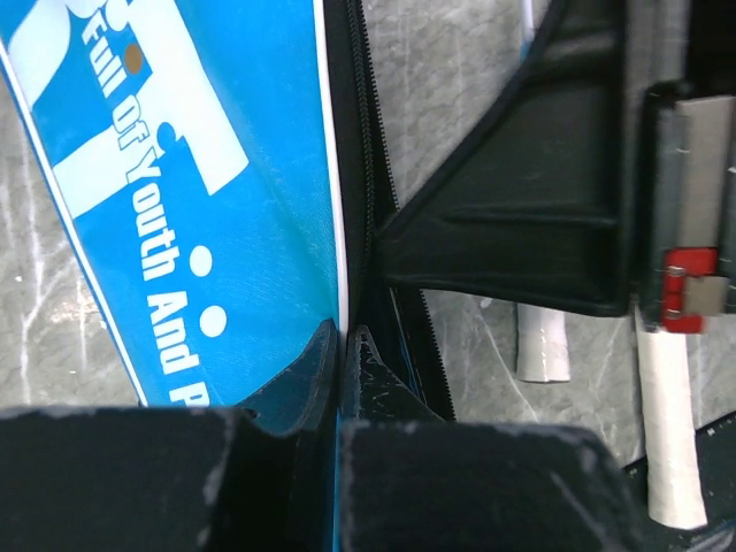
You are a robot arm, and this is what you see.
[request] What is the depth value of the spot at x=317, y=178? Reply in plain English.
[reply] It's roughly 14.7 cm from the lens.
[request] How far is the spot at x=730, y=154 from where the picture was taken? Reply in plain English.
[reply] Its depth is about 8.5 cm.
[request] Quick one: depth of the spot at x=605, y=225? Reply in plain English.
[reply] Roughly 10.8 cm from the viewpoint.
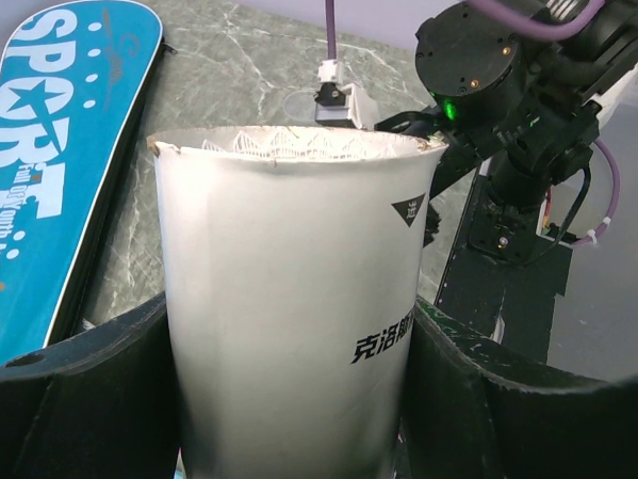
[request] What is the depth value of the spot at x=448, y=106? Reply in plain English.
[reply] It's roughly 24.6 cm from the lens.
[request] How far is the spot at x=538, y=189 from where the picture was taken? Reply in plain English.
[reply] Its depth is about 45.8 cm.
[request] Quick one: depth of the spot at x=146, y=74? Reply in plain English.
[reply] Roughly 59.3 cm from the viewpoint.
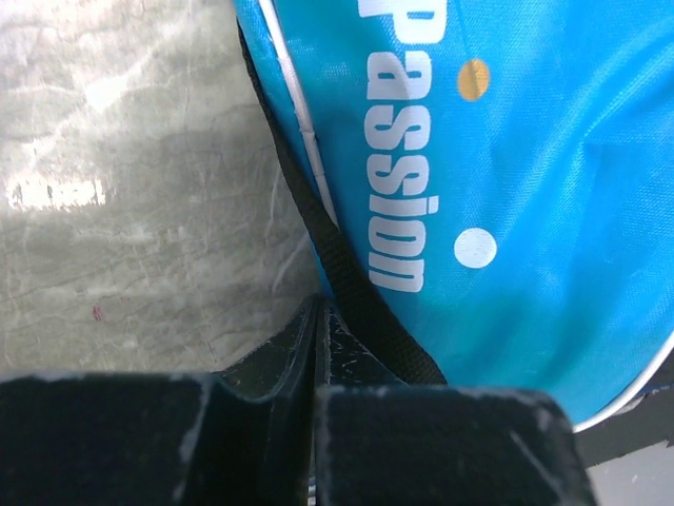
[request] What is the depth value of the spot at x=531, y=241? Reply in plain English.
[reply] It's roughly 12.9 cm from the lens.
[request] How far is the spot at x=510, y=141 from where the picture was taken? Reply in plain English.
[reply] Its depth is about 11.5 cm.
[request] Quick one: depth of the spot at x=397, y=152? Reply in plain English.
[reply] Roughly 11.0 cm from the viewpoint.
